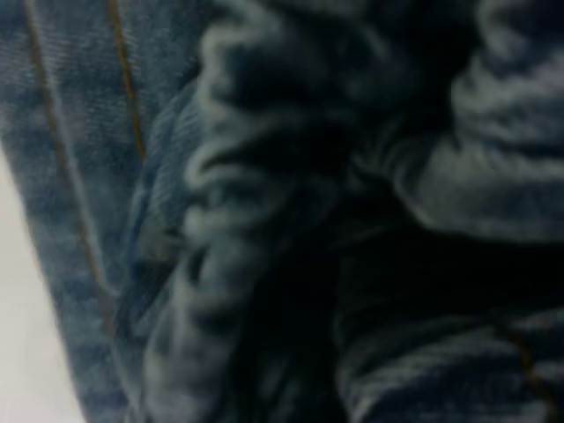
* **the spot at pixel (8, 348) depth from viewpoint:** 19.5 centimetres
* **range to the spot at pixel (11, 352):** 19.5 centimetres
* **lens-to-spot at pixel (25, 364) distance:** 19.6 centimetres
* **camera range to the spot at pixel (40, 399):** 20.0 centimetres
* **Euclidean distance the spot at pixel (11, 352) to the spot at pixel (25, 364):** 0.7 centimetres
